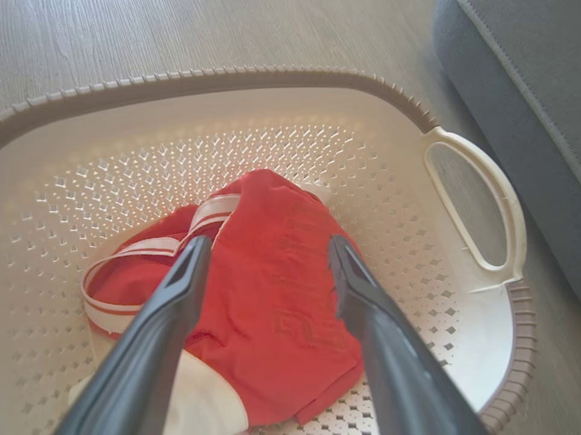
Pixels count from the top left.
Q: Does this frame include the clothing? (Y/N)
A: Y
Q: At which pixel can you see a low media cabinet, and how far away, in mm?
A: I don't see any low media cabinet in this image.
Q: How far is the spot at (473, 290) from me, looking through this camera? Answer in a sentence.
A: From where the picture was taken, the spot at (473, 290) is about 202 mm away.
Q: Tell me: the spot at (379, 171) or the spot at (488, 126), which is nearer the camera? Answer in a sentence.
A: Between the spot at (379, 171) and the spot at (488, 126), the one closer to the camera is the spot at (379, 171).
